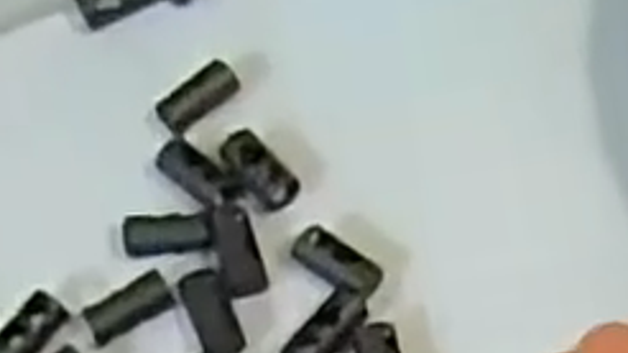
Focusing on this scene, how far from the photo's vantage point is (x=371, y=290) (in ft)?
1.03

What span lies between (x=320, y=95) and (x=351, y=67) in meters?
0.01

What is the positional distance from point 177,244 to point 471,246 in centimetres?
8.7

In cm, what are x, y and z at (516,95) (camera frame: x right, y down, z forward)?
(5.1, -2.0, 38.8)

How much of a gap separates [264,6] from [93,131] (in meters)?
0.05

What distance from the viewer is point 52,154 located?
0.35 metres

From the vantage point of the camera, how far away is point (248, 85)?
0.35 metres

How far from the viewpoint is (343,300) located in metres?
0.31

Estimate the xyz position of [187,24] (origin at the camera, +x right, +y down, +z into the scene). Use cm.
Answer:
(-2.9, -3.5, 36.4)

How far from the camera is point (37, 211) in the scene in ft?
1.12

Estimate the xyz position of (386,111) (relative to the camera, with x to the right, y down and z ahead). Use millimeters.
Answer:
(18, -16, 382)

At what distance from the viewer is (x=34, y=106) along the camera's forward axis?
35.6 centimetres

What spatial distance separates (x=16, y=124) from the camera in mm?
354

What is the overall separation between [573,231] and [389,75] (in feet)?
0.20

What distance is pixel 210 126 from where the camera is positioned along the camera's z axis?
0.34 m

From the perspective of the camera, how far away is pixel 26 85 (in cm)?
35.9
